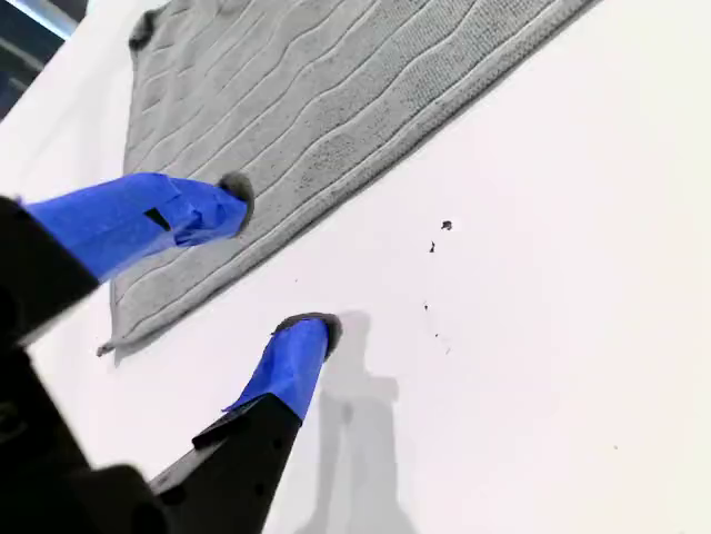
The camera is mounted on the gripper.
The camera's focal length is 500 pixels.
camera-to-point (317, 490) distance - 13.8 cm.
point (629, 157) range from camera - 11.6 cm.
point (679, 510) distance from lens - 9.1 cm.
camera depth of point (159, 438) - 18.5 cm.
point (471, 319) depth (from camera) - 12.7 cm.
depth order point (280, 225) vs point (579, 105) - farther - Point (280, 225).
